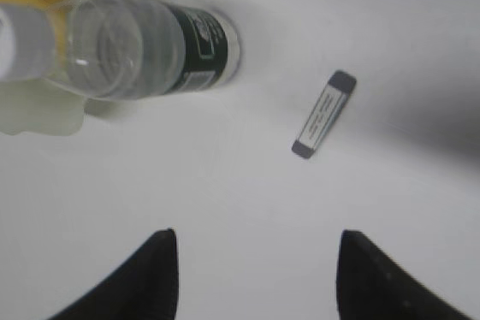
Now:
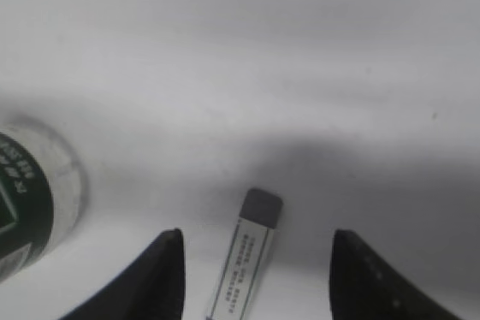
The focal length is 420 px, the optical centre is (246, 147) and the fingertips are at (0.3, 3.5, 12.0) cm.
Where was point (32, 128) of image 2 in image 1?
[220, 15]
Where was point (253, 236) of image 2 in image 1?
[332, 96]
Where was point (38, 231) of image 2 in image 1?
[219, 66]
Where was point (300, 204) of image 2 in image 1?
[366, 85]
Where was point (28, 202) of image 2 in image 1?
[218, 49]
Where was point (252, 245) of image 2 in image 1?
[331, 102]
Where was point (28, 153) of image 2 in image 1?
[220, 26]
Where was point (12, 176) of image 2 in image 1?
[214, 33]
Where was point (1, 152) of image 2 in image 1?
[210, 21]
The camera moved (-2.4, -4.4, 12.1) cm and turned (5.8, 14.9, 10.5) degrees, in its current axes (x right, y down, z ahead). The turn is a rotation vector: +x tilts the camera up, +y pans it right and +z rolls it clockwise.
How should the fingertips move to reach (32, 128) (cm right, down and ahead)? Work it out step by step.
Same point in image 1: (220, 15)
Lens distortion: small
Corrected for the turn = (220, 15) rotated by (-5.8, -14.9, -10.5) degrees = (88, 71)
Shift in y = 71 - 128 = -57 px
Pixels from centre = 71 - 147 = -76 px
Depth = (focal length · move down - pixels from centre · move ahead) / shift = (420 · (-4.4) - (-76) · 12.1) / (-57) = (-1848 - (-919.6)) / (-57) = -928.4 / (-57) = 16.3 cm
Right of the camera = (x - centre x) · depth / focal length = (32 - 246) · 16.3 / 420 = -8.3 cm
Down from the camera = (y - centre y) · depth / focal length = (128 - 147) · 16.3 / 420 = -0.7 cm
From the fingertips = (right, down, depth) - fingertips = (-8.3, -0.7, 16.3) - (0.3, 3.5, 12.0) = (-8.6, -4.2, 4.3) cm
Would closing now pinch that exact spot? no
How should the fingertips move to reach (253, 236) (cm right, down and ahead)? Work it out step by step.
Same point in image 1: (332, 96)
Lens distortion: small
Corrected for the turn = (332, 96) rotated by (-5.8, -14.9, -10.5) degrees = (215, 135)
Shift in y = 135 - 236 = -101 px
Pixels from centre = 135 - 147 = -12 px
Depth = (focal length · move down - pixels from centre · move ahead) / shift = (420 · (-4.4) - (-12) · 12.1) / (-101) = (-1848 - (-145.2)) / (-101) = -1702.8 / (-101) = 16.9 cm
Right of the camera = (x - centre x) · depth / focal length = (253 - 246) · 16.9 / 420 = 0.3 cm
Down from the camera = (y - centre y) · depth / focal length = (236 - 147) · 16.9 / 420 = 3.6 cm
From the fingertips = (right, down, depth) - fingertips = (0.3, 3.6, 16.9) - (0.3, 3.5, 12.0) = (0.0, 0.1, 4.9) cm
Would closing now pinch that exact spot? no
